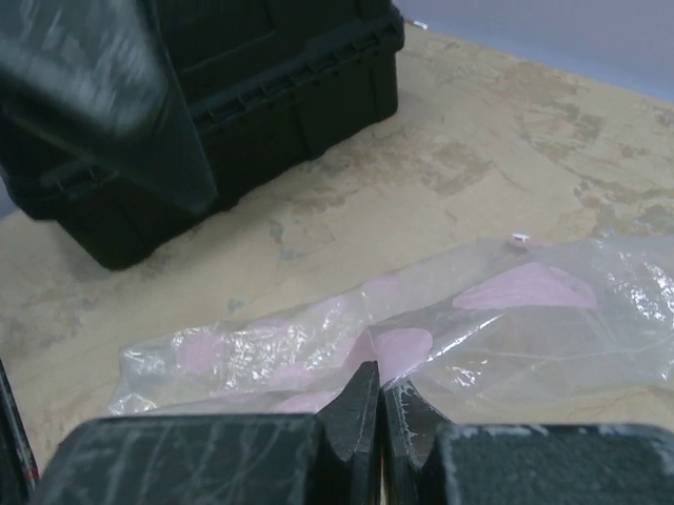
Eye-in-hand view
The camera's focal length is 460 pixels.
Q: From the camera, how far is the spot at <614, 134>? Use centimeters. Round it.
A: 48
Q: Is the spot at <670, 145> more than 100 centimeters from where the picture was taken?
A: No.
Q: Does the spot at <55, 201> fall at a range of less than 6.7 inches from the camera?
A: No.
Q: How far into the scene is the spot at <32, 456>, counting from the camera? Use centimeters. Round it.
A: 36
